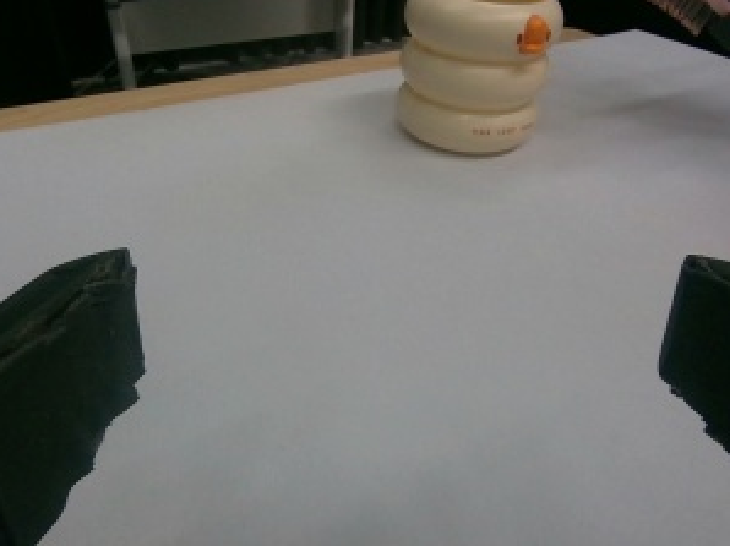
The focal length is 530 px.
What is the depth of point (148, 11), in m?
1.555
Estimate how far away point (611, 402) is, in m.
0.212
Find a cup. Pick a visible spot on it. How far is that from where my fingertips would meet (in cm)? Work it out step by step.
Where the fingertips would meet: pixel (395, 287), depth ≈ 11.4 cm
Cup: pixel (486, 23), depth ≈ 31.7 cm
Ahead = object depth - fingertip depth = 31.7 - 11.4 = 20.3 cm
Right of the fingertips ≈ 7.2 cm
Down from the fingertips ≈ -14.5 cm
Straight-line distance = sqrt(ahead^2 + right^2 + down^2) = sqrt(20.3^2 + 7.2^2 + (-14.5)^2) = 26.0 cm
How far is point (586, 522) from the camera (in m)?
0.174
